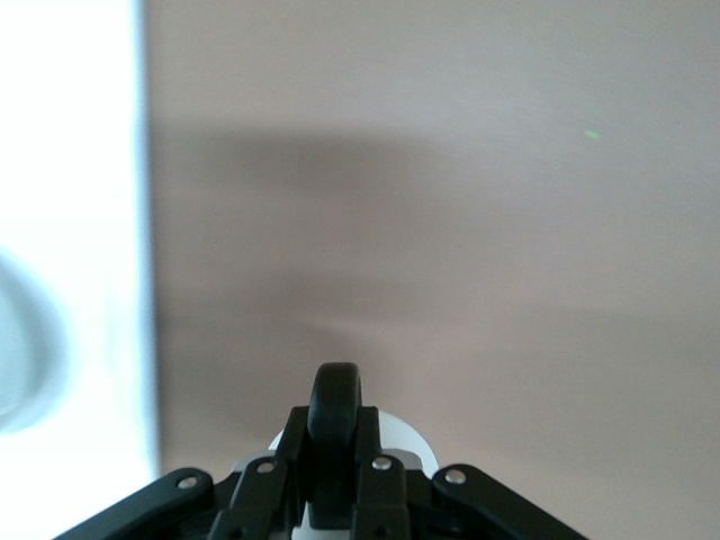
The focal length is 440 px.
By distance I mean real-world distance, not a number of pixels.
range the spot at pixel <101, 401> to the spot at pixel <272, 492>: 31 cm
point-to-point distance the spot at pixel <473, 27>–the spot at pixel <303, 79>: 10 cm
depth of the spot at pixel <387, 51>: 26 cm
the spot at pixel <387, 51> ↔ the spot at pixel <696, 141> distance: 19 cm
